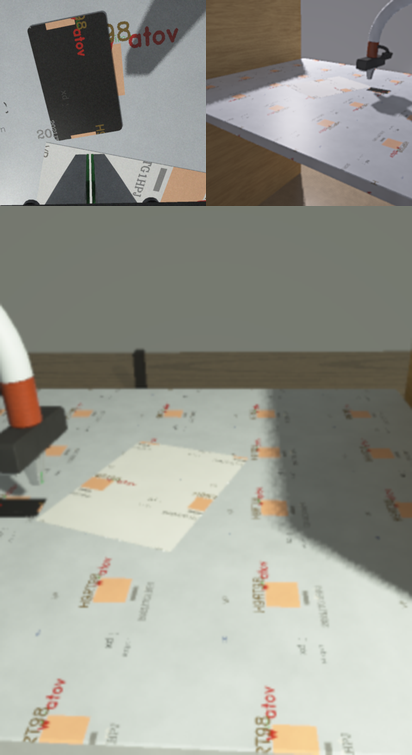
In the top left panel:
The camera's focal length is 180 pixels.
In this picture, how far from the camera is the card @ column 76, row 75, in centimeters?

About 12.8 centimetres.

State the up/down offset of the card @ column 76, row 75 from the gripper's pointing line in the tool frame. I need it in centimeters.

Up by 4.8 centimetres.

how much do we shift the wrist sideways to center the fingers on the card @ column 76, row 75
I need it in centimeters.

Left by 0.9 centimetres.

